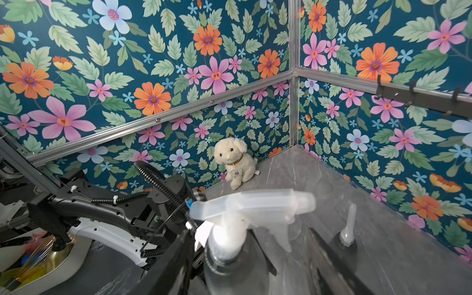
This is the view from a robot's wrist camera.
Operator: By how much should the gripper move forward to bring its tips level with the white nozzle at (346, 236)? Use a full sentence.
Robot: Ignoring sideways offset, the white nozzle at (346, 236) is ahead of the fingertips along the gripper's axis by 8.1 inches.
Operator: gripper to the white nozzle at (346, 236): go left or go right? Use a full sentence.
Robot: The white nozzle at (346, 236) is positioned to the gripper's right.
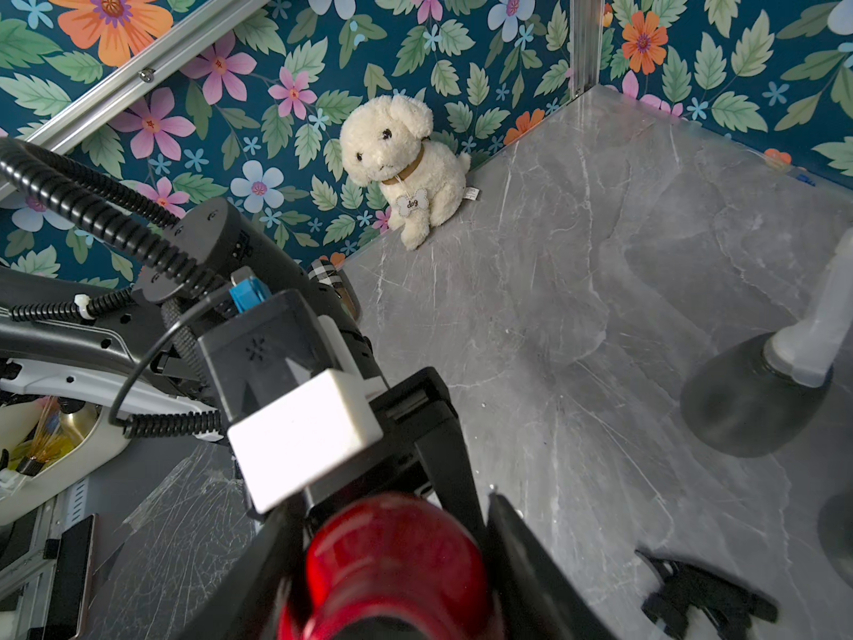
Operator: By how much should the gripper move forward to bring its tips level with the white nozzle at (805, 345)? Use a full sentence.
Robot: Ignoring sideways offset, the white nozzle at (805, 345) is ahead of the fingertips along the gripper's axis by 5.5 inches.
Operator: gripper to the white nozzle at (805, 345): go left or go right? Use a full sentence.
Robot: The white nozzle at (805, 345) is positioned to the gripper's right.
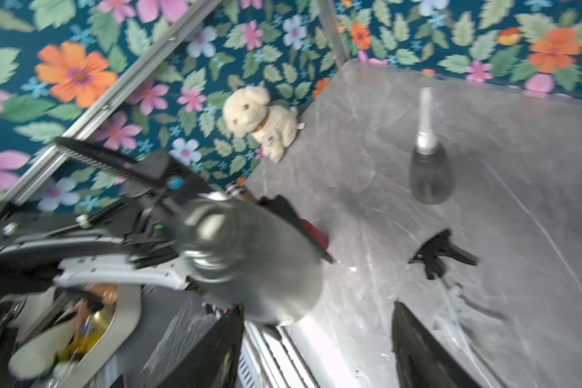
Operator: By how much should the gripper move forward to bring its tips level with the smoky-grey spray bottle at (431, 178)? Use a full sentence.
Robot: Ignoring sideways offset, the smoky-grey spray bottle at (431, 178) is ahead of the fingertips along the gripper's axis by 12.0 inches.
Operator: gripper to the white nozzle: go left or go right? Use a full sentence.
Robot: The white nozzle is positioned to the gripper's right.
